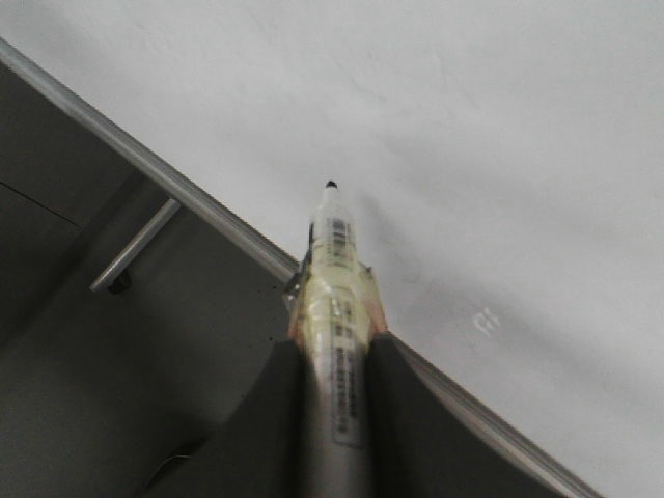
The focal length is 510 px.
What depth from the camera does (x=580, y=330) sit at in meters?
0.20

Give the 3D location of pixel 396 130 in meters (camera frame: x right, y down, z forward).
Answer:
(0.025, -0.044, 0.206)

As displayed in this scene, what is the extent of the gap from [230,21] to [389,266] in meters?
0.14

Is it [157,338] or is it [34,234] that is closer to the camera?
[34,234]

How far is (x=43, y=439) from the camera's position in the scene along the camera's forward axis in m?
1.15

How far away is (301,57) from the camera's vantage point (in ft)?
0.72

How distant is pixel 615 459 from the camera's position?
0.21 metres

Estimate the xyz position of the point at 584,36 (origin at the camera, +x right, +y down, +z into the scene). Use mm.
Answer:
(74, -60, 152)

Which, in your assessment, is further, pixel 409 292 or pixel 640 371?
pixel 409 292

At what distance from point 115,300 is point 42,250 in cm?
19.6

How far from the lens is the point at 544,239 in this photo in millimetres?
189

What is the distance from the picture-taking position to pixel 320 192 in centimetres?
24.9

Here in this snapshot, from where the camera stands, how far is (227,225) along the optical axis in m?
0.30

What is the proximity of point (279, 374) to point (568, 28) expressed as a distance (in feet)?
0.43

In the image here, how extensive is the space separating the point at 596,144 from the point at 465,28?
0.188 feet

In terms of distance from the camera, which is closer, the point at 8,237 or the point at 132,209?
the point at 8,237

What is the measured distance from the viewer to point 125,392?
1.15 metres

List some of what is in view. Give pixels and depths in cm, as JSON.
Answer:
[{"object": "marker", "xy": [334, 270], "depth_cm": 13.0}]
